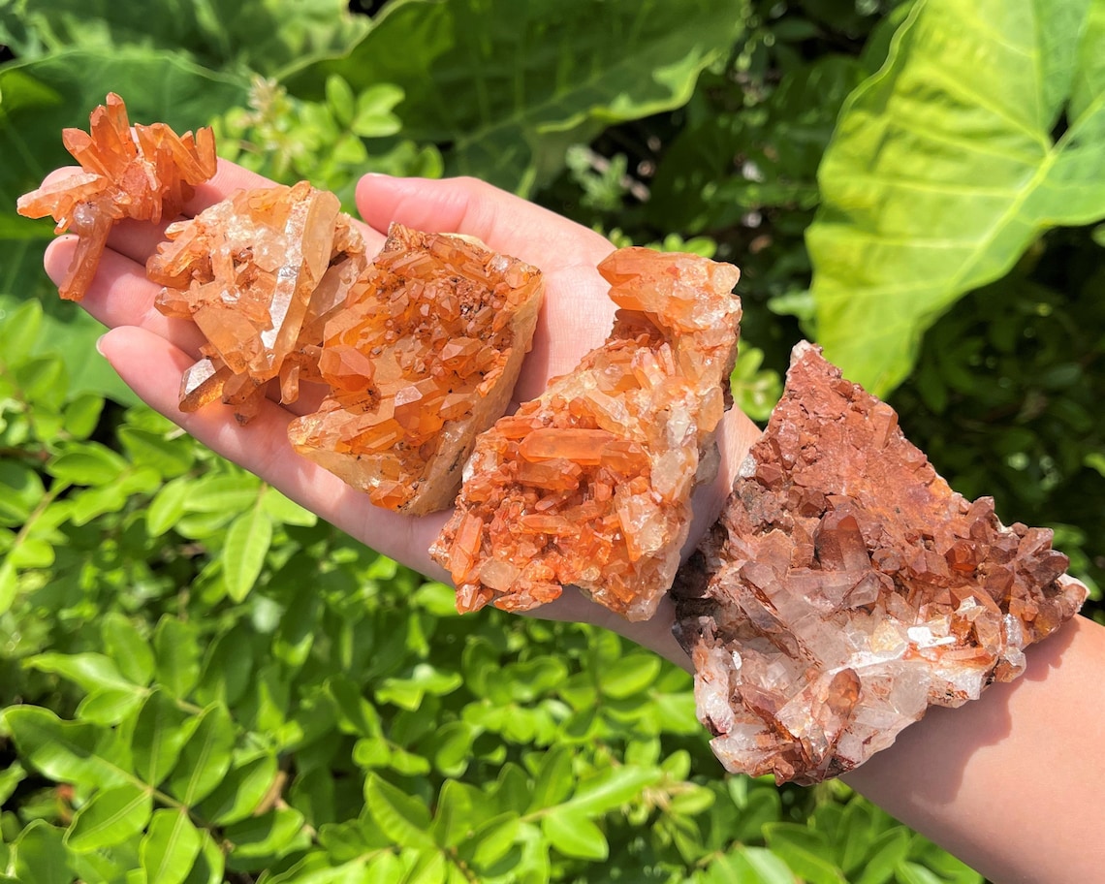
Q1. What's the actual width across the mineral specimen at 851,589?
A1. 8.3 cm.

